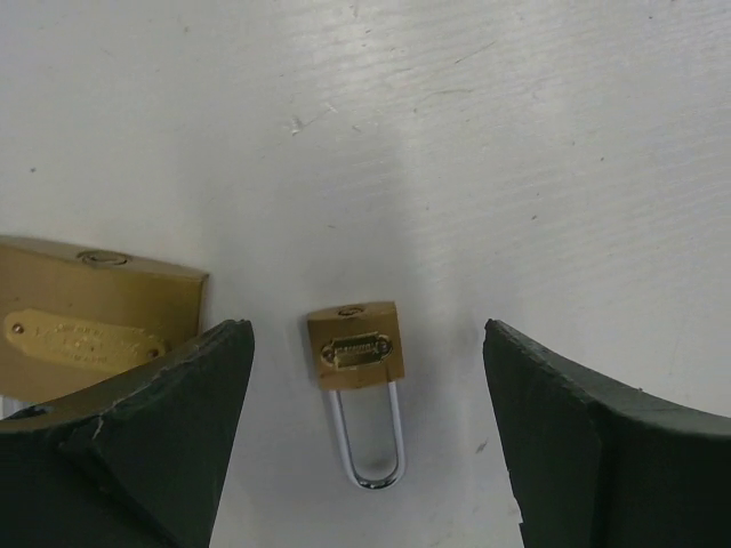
Measured at the fingertips, my distance to the brass padlock at (87, 314) is three inches.
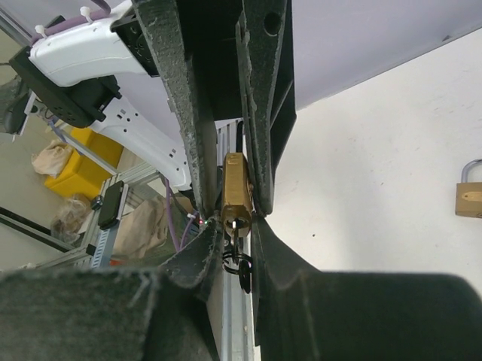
Measured at the fingertips, my distance to the padlock at (469, 192) is seventeen inches.
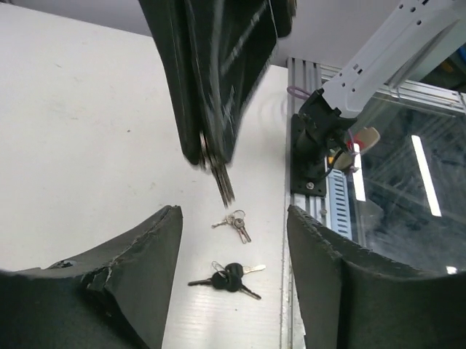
Measured at the fingertips, my distance to the small key at (238, 223) is thirteen inches.
